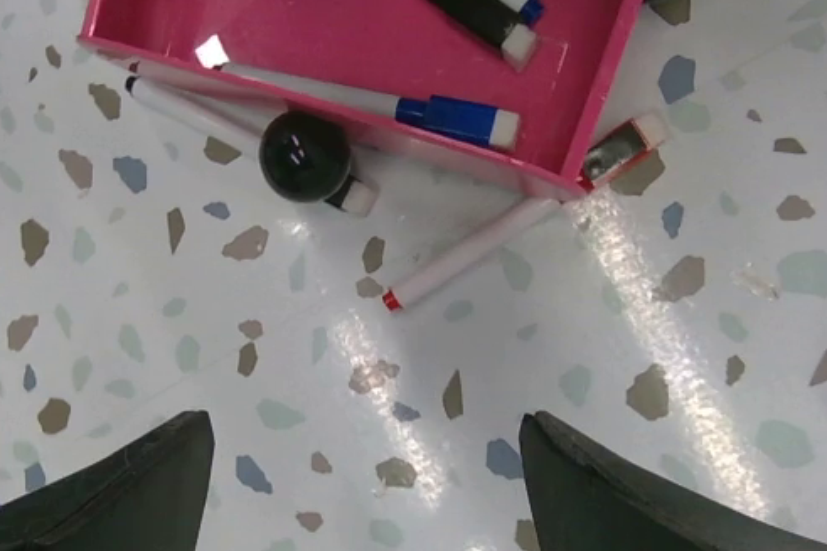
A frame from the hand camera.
Query: left/right distance from the fingertips to the blue marker at (469, 122)
Result: 33 millimetres right
Query: how far sideways is the white pen at (469, 4) from the tool tip
Result: 33 millimetres right
Query: How far forward until the jaws are level with the white pen at (469, 4)?
Result: 138 millimetres
